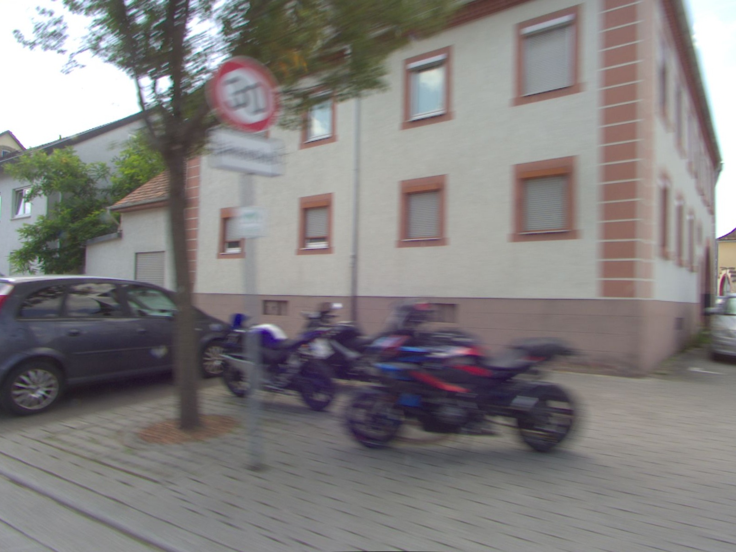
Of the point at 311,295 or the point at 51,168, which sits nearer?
the point at 311,295

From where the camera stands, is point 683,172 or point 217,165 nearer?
point 217,165

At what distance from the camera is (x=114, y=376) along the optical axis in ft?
20.5

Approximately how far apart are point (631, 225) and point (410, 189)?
14.5 ft

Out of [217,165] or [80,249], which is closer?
[217,165]

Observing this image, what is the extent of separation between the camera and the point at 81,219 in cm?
2055

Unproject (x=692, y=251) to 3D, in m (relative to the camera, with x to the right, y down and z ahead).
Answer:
(9.29, -0.67, 12.60)

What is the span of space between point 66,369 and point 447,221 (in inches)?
273

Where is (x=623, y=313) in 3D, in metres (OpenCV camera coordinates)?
(4.36, 0.60, 7.52)

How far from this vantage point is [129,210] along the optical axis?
16227mm

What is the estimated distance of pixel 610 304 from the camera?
25.1ft

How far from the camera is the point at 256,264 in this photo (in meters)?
12.8

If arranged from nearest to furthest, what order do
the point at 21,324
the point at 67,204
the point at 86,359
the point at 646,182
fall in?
the point at 21,324 → the point at 86,359 → the point at 646,182 → the point at 67,204

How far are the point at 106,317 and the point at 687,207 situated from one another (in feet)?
43.2

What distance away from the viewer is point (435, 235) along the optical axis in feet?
31.9

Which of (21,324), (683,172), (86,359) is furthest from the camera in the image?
(683,172)

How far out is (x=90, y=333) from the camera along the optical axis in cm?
600

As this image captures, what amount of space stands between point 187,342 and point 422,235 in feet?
20.1

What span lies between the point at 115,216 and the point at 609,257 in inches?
705

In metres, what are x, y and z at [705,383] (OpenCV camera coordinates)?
(5.44, 1.67, 7.04)

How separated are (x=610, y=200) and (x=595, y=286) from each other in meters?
1.46

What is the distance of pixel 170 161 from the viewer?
4.87 metres

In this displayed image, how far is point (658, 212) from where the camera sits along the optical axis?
27.0 ft
